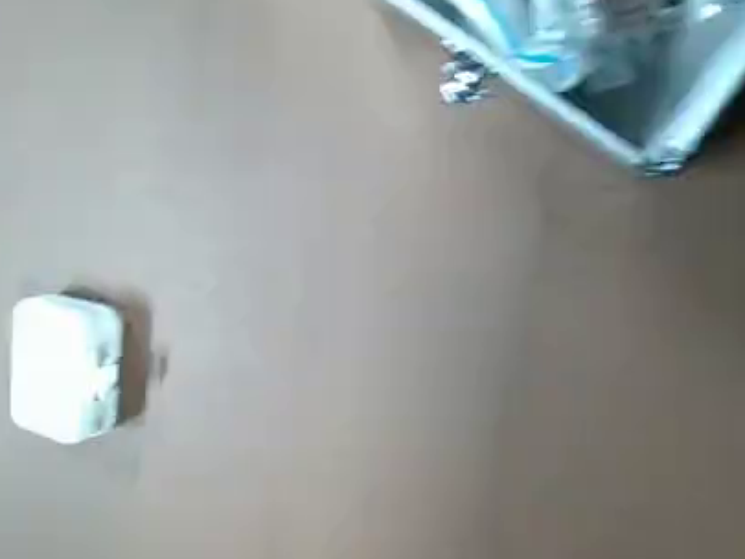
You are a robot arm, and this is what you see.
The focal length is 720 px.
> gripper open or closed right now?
Can't tell, no gripper fingers are visible in this view.
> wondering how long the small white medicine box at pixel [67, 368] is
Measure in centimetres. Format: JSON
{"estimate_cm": 12.0}
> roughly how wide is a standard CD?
About 12 cm
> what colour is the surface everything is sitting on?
Greyish brown
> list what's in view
A small white case, part of a metal-edged bin with clear plastic-looking items in it, and a small shiny black and silver object beside the bin, all on a brown surface.
